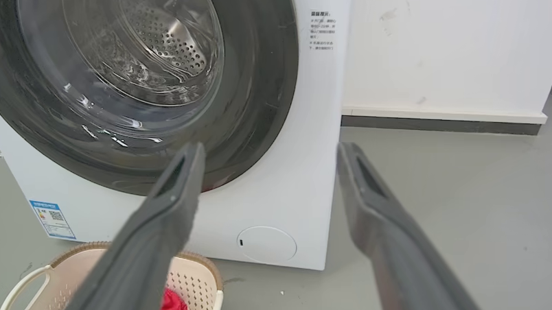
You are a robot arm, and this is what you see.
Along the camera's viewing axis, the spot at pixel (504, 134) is 1093 mm out.
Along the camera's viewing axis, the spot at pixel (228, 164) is 492 mm out.
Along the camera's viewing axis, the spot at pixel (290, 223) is 609 mm out.
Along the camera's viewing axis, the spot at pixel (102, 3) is 463 mm out.
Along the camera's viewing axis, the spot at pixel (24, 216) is 843 mm out.
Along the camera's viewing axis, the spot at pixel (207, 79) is 512 mm out.
